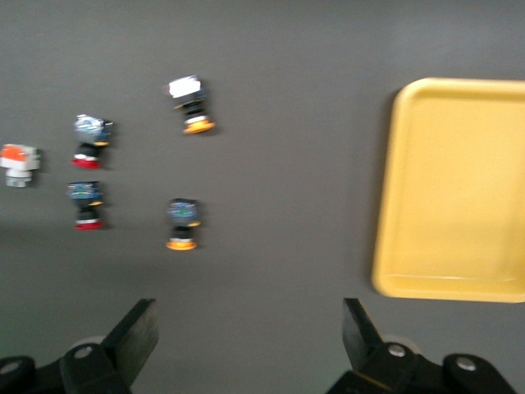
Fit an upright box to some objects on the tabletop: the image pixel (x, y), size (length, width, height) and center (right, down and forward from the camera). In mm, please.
1. small black toy figure: [93, 134]; [76, 43, 28]; [-259, -83, 484] mm
2. small black toy figure: [183, 213]; [80, 47, 29]; [-122, 41, 505] mm
3. small black toy figure: [86, 195]; [76, 42, 27]; [-276, 12, 506] mm

